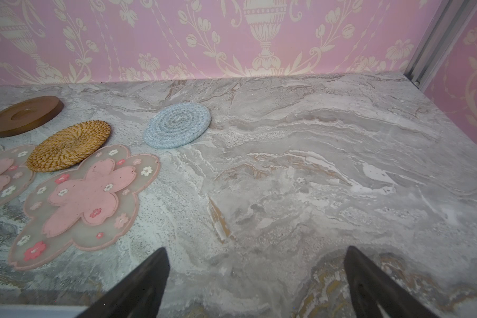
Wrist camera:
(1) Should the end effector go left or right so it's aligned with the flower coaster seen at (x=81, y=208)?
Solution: Left
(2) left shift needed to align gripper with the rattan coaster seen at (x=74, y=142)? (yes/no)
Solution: Yes
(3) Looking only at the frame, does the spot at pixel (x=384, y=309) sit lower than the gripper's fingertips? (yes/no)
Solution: Yes
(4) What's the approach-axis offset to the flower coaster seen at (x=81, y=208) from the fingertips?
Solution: 9.5 centimetres
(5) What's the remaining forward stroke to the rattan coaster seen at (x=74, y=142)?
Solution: 19.3 centimetres
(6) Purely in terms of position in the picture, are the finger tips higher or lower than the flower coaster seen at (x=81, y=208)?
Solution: Lower
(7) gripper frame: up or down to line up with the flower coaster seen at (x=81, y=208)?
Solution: Down
